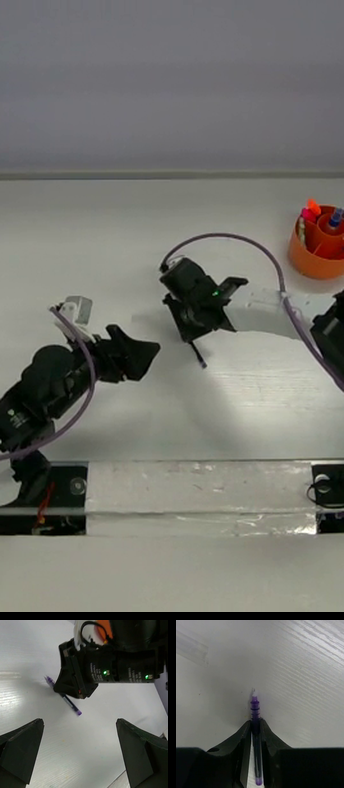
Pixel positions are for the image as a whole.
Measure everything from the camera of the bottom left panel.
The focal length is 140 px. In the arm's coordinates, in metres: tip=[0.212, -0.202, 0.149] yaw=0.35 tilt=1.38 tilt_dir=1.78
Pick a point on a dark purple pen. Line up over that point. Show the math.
Dark purple pen: at (71, 705)
Spot straight below the gripper: (36, 741)
Offset right in the image ≈ 0.068 m
Offset up in the image ≈ 0.088 m
Image right, in the arm's axes = (cos(yaw), sin(yaw)) = (cos(0.35), sin(0.35)) = (0.939, 0.343)
Image up, in the arm's axes = (-sin(yaw), cos(yaw)) = (-0.343, 0.939)
Move = offset right × image right + offset up × image up = 0.068 × (0.939, 0.343) + 0.088 × (-0.343, 0.939) = (0.034, 0.106) m
Target = tip + move = (0.212, -0.202) + (0.034, 0.106) = (0.246, -0.096) m
Length of the move = √(0.034² + 0.106²) = 0.111 m
Lined up before the move (within 0.02 m)? 0.111 ≥ 0.02, so no
